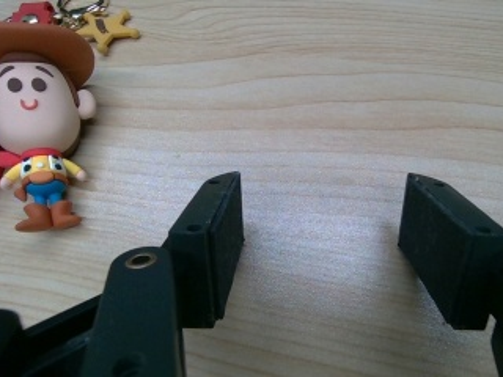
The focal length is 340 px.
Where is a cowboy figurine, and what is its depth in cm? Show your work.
Location: (30, 58)
Edge pixels: (29, 24), (29, 230)
Span in pixels = 230 − 24 = 206 px
Physical span ≈ 6.6 cm
Depth = focal length × physical span ÷ span in pixels = 340 × 6.6 ÷ 206 = 10.9 cm
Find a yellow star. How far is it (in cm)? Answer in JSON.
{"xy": [104, 29], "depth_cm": 15.5}
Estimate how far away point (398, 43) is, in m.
0.157
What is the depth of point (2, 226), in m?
0.110
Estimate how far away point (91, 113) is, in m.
0.125
